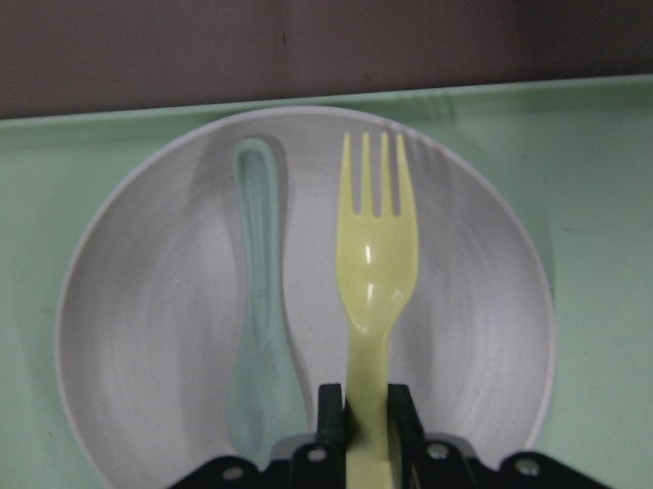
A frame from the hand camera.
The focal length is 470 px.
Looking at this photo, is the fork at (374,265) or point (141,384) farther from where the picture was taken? It would be point (141,384).
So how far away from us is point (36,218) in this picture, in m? I'd say 0.202 m.
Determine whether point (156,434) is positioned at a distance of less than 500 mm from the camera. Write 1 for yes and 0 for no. 1
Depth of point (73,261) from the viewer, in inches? It's about 7.2 in away.
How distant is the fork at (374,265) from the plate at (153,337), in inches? Straight line: 4.4 in.
